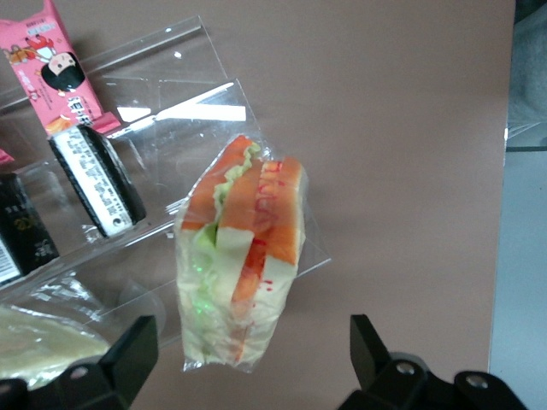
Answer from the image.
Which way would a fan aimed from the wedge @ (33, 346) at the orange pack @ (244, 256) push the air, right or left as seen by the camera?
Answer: right
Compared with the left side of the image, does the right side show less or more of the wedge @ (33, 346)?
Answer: less
